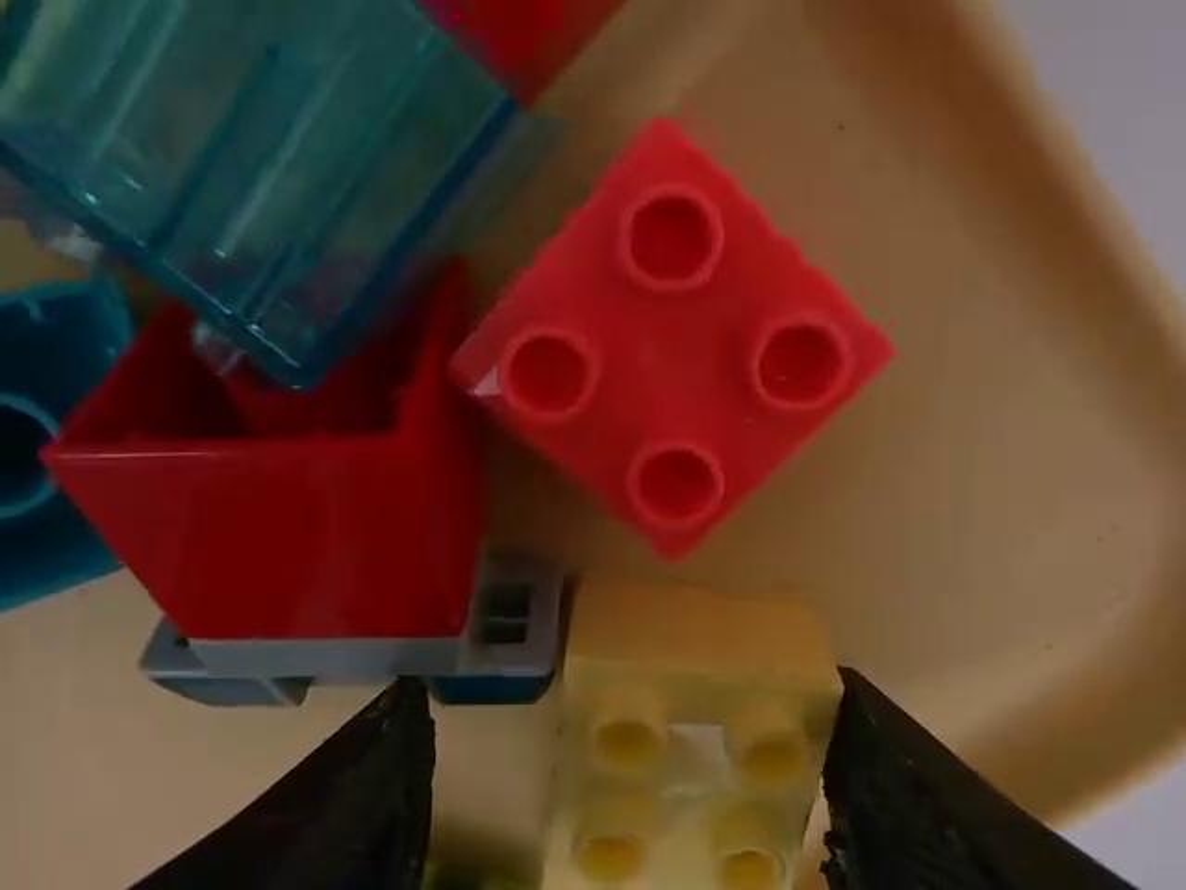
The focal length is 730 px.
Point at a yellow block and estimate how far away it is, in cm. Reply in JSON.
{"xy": [699, 646], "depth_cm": 8.7}
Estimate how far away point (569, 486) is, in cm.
9.6
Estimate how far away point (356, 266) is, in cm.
6.3
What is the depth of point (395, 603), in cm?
7.2
